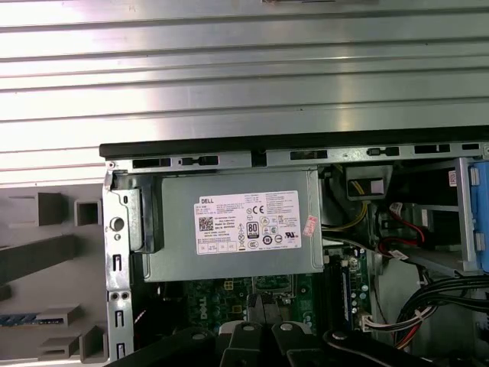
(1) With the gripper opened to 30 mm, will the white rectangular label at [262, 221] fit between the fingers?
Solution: no
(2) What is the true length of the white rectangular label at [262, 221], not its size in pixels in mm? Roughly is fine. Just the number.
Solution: 78
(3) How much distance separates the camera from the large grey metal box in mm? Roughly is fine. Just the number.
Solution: 221
